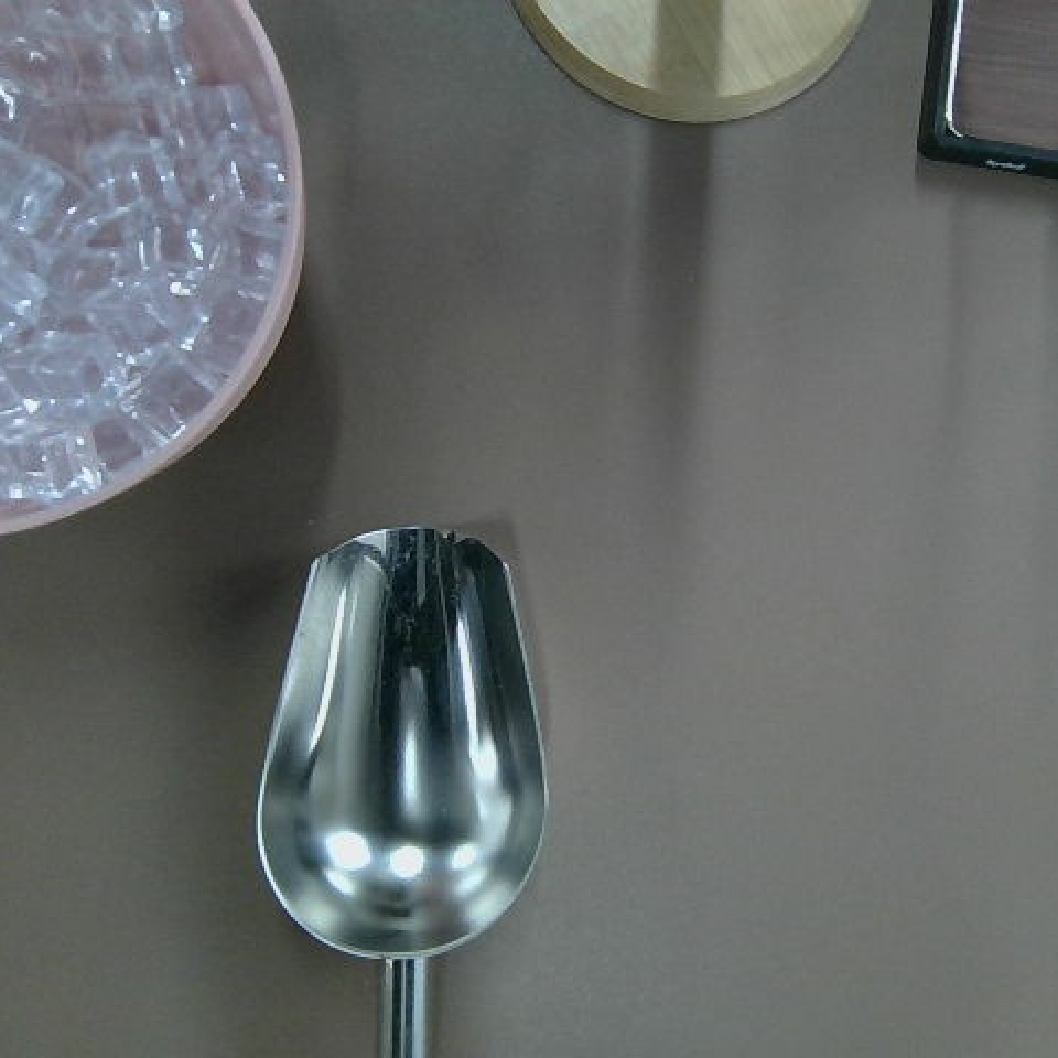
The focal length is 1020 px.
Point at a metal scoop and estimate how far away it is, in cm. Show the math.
Position in the image: (408, 752)
Edge pixels: (373, 958), (454, 534)
Apparent size = √((454 - 373)² + (958 - 534)²) = 432 px
Actual size ≈ 14.7 cm
Distance from the camera = focal length × actual size / apparent size = 1020 × 14.7 / 432 = 34.7 cm
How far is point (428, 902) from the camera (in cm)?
34.7
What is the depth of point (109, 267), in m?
0.322
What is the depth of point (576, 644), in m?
0.393
